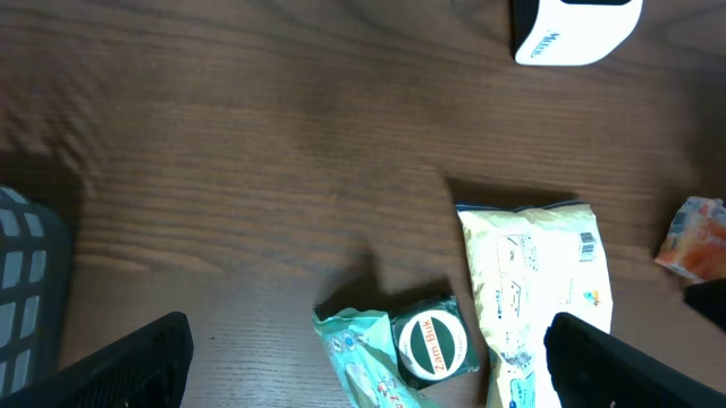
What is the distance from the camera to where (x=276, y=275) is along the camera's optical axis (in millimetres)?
310

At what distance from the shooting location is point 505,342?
0.273 meters

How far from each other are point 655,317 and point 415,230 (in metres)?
0.242

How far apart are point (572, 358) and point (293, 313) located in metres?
0.260

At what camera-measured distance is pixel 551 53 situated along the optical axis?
331 millimetres

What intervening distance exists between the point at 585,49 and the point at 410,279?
0.844 feet

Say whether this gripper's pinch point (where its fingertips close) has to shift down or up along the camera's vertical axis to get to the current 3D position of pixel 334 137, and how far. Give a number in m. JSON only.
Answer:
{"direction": "up", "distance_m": 0.093}

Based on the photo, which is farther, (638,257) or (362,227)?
(638,257)

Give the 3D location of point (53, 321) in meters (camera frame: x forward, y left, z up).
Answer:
(0.277, 0.237, -0.089)

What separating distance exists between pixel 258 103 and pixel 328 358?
22.7cm

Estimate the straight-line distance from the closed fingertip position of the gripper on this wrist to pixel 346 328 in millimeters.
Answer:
178

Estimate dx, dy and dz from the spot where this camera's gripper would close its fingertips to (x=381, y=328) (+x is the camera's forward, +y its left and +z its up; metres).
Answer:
(0.168, -0.012, -0.055)

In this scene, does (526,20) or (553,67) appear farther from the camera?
(553,67)

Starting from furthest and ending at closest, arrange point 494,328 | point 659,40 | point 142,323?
1. point 659,40
2. point 142,323
3. point 494,328

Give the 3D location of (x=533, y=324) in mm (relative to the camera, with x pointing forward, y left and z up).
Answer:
(279, -128, -92)

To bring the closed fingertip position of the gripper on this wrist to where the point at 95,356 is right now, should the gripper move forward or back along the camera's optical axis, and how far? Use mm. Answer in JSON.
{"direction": "back", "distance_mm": 23}

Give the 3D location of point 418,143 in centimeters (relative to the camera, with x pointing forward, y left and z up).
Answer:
(33.2, -4.7, 5.5)

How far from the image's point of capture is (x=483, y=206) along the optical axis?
0.965 feet

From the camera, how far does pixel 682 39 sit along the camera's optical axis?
0.368m

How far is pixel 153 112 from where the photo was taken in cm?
31.1

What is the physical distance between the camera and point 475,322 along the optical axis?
0.324m

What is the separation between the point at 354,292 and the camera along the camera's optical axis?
316mm

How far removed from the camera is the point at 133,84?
311 millimetres

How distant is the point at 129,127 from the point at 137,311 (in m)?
0.153

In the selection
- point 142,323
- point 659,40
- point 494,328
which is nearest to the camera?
point 494,328

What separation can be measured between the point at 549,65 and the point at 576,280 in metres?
0.202

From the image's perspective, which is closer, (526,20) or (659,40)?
(526,20)
